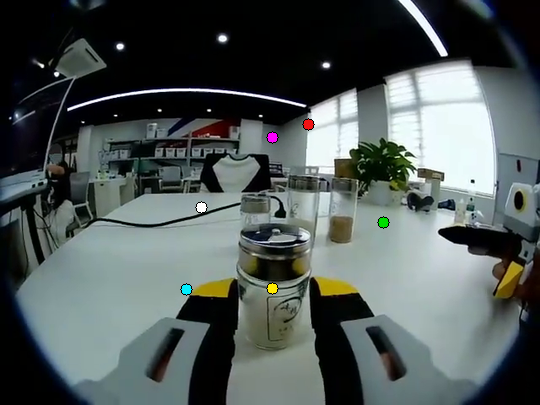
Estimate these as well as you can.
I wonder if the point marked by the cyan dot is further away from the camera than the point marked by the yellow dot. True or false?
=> true
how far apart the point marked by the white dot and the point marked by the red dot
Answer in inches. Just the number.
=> 168.8
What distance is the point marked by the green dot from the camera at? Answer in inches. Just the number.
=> 19.2
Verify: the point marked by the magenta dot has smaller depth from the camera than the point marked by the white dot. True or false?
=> false
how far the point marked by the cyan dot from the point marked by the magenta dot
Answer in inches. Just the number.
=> 224.4
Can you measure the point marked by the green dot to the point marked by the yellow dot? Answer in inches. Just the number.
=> 20.8
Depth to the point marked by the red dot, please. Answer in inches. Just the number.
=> 165.6
